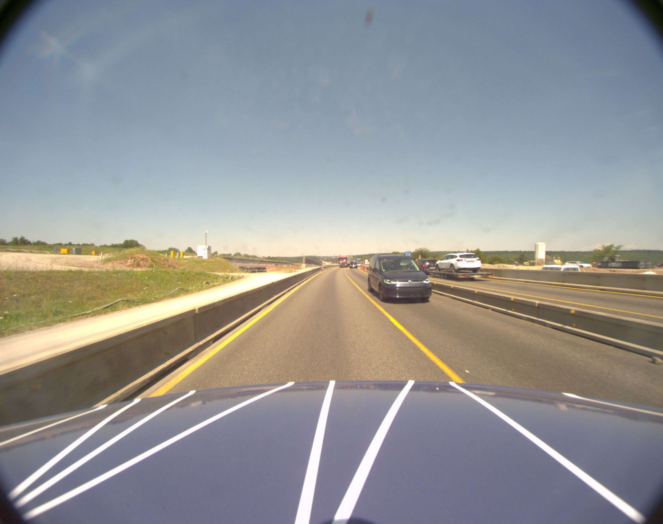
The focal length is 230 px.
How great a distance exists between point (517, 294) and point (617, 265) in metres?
60.2

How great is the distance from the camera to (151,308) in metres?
9.87

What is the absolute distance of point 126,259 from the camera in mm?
26096

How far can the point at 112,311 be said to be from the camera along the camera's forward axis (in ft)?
31.3

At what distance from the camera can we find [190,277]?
23.6 m

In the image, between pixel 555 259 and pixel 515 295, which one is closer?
pixel 515 295

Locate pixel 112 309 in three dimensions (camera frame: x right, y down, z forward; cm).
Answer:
(-913, 186, 964)

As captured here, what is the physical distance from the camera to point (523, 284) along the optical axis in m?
13.9

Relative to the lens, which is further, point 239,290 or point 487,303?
point 239,290

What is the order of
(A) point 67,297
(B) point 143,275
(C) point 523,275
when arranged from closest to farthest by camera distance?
1. (A) point 67,297
2. (C) point 523,275
3. (B) point 143,275

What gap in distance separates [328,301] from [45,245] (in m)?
71.0

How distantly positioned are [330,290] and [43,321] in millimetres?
11599

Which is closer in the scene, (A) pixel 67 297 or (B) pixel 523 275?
(A) pixel 67 297

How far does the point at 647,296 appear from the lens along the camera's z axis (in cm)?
862

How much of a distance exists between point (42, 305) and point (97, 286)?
371 centimetres

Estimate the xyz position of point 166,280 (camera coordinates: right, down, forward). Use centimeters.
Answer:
(-1398, 135, 1955)

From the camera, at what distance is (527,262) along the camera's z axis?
79294 mm

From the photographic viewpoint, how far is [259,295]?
316 inches

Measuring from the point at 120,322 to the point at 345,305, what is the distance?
24.5ft

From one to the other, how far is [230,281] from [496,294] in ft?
76.4

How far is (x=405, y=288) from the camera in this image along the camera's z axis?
30.6 ft

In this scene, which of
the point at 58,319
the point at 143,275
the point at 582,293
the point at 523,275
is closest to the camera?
the point at 58,319

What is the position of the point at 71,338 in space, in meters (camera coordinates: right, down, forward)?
(-6.58, 1.85, 5.87)
